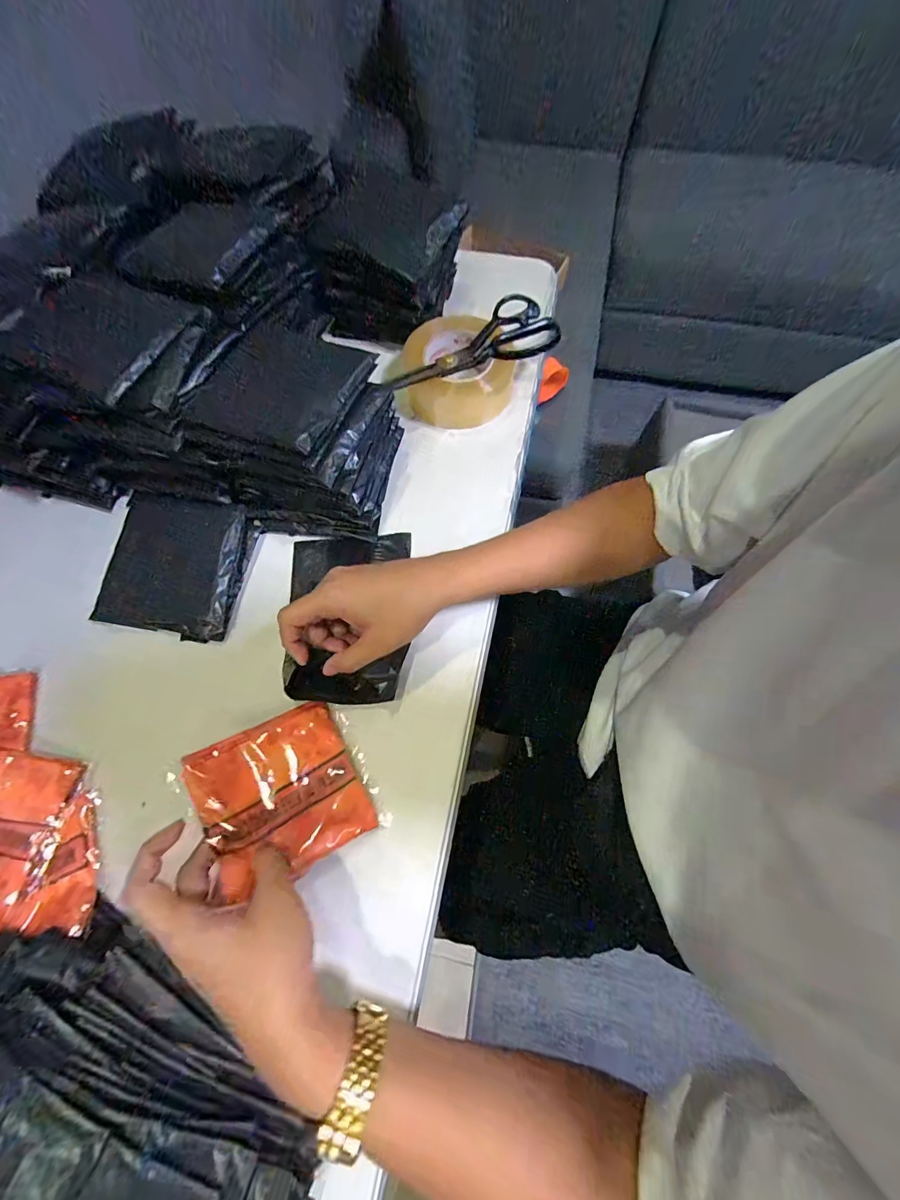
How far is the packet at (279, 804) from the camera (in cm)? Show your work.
Edge pixels: (211, 897), (379, 820)
True size ≈ 15.7 cm
Size in the image = √((379 - 211)² + (897 - 820)²) = 185 px
Focal length ≈ 410 px
Depth = focal length × true size / size in the image = 410 × 15.7 / 185 = 34.8 cm
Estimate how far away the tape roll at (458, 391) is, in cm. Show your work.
Edge pixels: (390, 370), (516, 370)
True size ≈ 15.3 cm
Size in the image = 516 - 390 = 126 px
Depth = focal length × true size / size in the image = 410 × 15.3 / 126 = 49.8 cm
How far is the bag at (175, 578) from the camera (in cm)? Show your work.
Edge pixels: (199, 502), (157, 632)
True size ≈ 14.5 cm
Size in the image = √((199 - 157)² + (632 - 502)²) = 137 px
Depth = focal length × true size / size in the image = 410 × 14.5 / 137 = 43.4 cm
